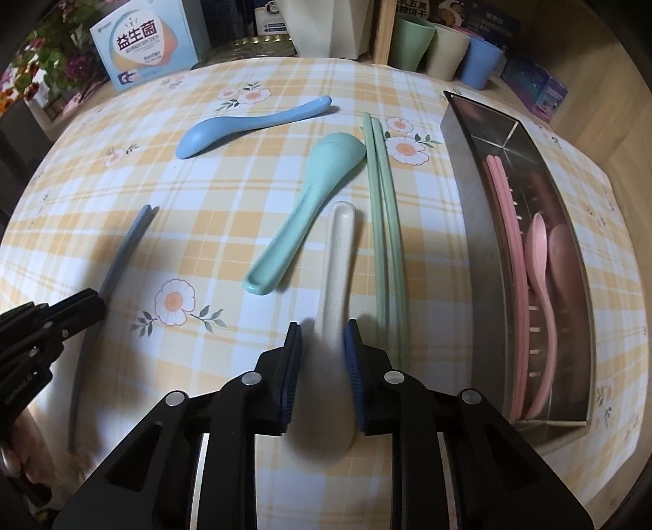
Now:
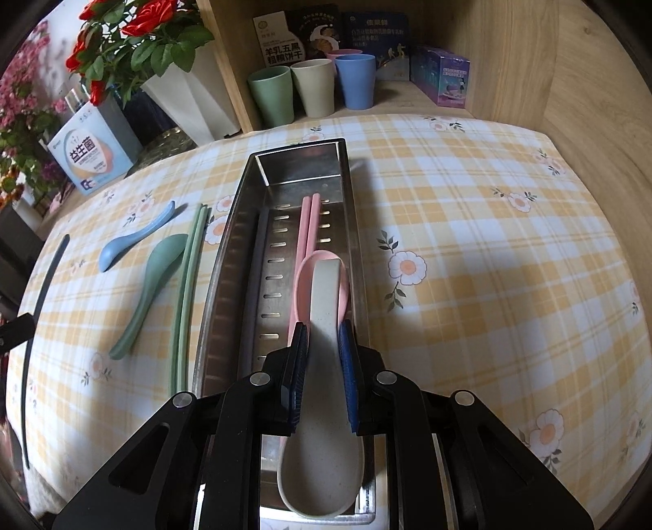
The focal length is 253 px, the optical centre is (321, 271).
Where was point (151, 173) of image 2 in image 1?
[247, 67]
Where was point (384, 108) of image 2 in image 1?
[494, 96]
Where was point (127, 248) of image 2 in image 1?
[237, 134]
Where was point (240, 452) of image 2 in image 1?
on the gripper
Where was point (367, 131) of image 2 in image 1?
hidden
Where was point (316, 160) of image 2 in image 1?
[494, 126]
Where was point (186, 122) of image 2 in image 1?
[303, 30]
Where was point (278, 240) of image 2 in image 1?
hidden
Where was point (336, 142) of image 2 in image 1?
[516, 121]
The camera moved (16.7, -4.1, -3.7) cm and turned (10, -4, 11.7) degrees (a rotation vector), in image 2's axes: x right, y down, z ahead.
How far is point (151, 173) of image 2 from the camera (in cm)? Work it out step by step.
Match in image 1: (247, 67)
Lens distortion: too large to triangulate
Depth ≈ 35.0 cm
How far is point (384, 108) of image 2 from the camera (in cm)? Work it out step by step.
Match in image 1: (494, 96)
Lens distortion: too large to triangulate
Depth ≈ 38.4 cm
